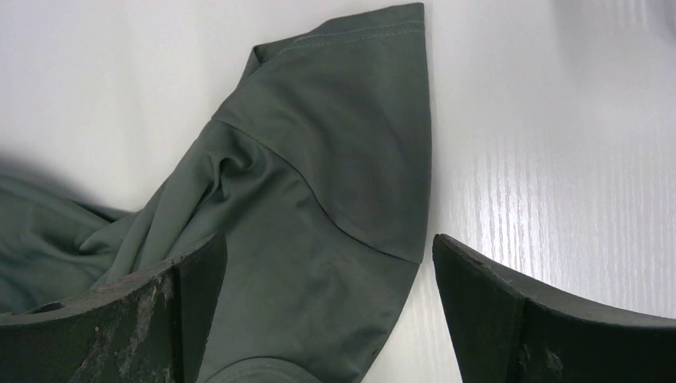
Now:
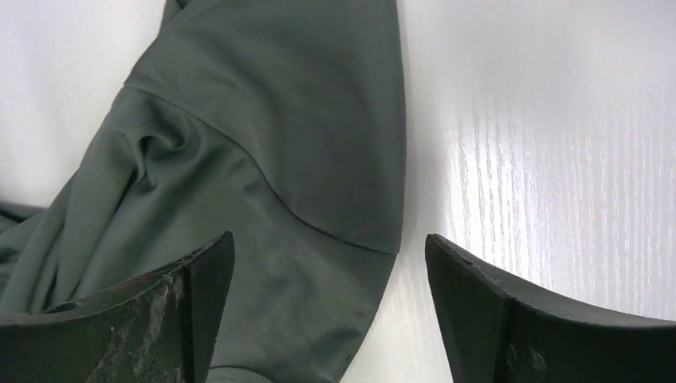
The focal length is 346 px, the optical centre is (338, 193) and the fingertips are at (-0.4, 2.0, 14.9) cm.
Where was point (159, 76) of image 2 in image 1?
[240, 113]
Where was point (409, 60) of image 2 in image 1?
[436, 109]
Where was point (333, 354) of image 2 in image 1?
[361, 349]
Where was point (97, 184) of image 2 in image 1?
[182, 194]
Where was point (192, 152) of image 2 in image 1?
[259, 172]
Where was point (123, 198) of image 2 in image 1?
[199, 206]
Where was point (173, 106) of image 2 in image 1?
[247, 136]
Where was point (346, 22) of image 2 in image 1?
[387, 78]
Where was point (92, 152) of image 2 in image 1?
[181, 168]
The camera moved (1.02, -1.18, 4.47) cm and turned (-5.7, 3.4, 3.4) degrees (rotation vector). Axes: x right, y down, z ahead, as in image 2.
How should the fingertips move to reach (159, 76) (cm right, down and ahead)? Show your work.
Same point in image 1: (240, 113)
Lens distortion: small
Without the rotation = (240, 113) rotated by (5.7, -3.4, -3.4) degrees = (208, 81)
Parallax in x = 208 - 159 = 49 px
Pixels from centre = 208 - 338 = -130 px
Depth = (focal length · move right - pixels from centre · move ahead) / parallax = (346 · 1.02 - (-130) · 4.47) / 49 = (352.92 - (-581.1)) / 49 = 934.02 / 49 = 19.1 cm
Right of the camera ≈ -10.0 cm
Down from the camera ≈ -6.6 cm
Offset = (right, down, depth) - fingertips = (-10.0, -6.6, 19.1) - (-0.4, 2.0, 14.9) = (-9.6, -8.6, 4.2) cm
Would closing now pinch that exact spot? no
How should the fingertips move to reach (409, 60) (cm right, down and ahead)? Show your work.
Same point in image 1: (436, 109)
Lens distortion: small
Without the rotation = (436, 109) rotated by (5.7, -3.4, -3.4) degrees = (411, 68)
Parallax in y = 68 - 60 = 8 px, too small to triangulate
Estimated depth ≈ 17.4 cm
Right of the camera = (x - centre x) · depth / focal length = (409 - 338) · 17.4 / 346 = 3.6 cm
Down from the camera = (y - centre y) · depth / focal length = (60 - 193) · 17.4 / 346 = -6.7 cm
Offset = (right, down, depth) - fingertips = (3.6, -6.7, 17.4) - (-0.4, 2.0, 14.9) = (4.0, -8.7, 2.5) cm
Would closing now pinch that exact spot? no
